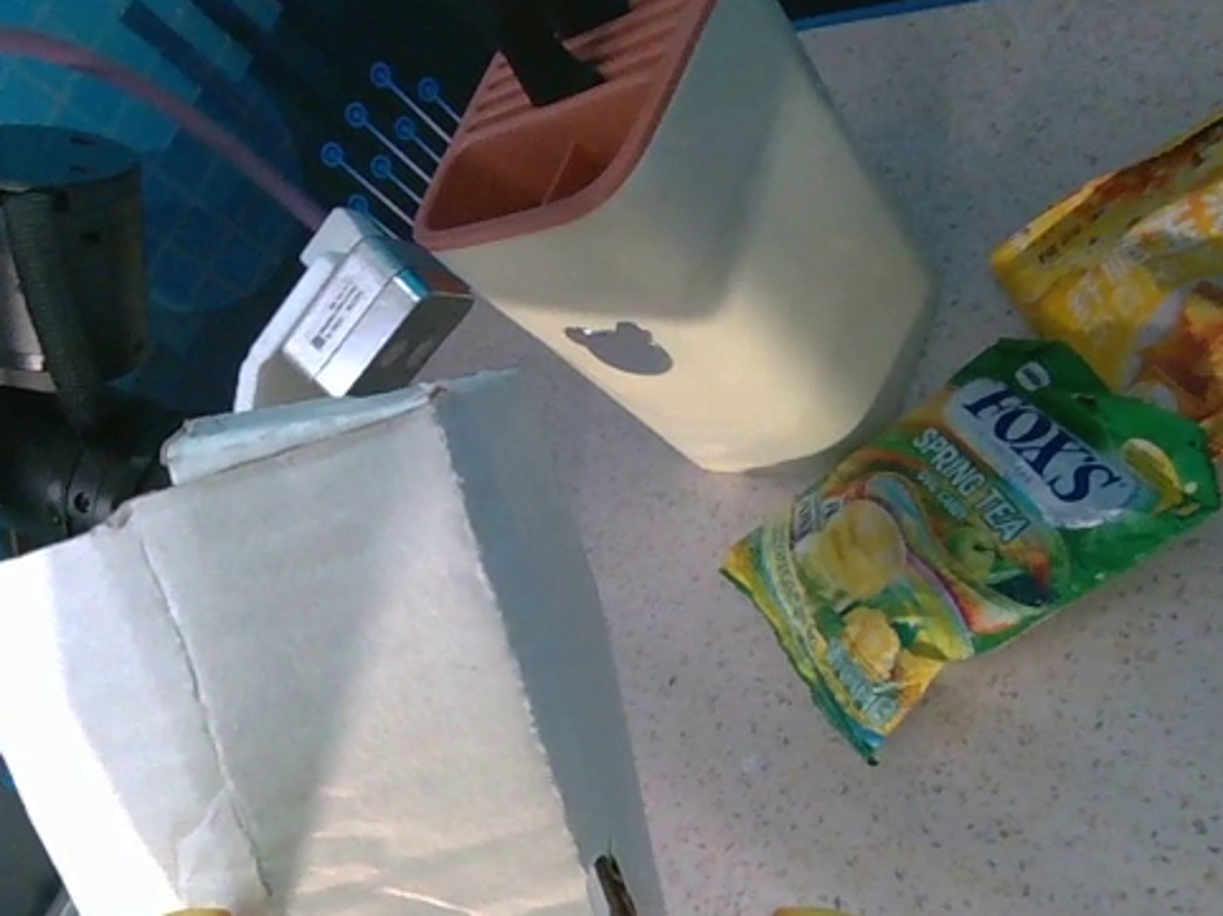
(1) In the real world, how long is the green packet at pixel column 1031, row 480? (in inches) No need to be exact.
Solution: 6 in
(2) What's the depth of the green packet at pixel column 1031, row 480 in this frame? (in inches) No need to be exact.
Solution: 14 in
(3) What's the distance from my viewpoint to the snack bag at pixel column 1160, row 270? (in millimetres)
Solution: 360 mm
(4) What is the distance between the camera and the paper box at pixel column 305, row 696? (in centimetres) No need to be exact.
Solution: 9 cm
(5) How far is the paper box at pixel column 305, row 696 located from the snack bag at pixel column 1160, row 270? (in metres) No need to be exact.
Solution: 0.40 m
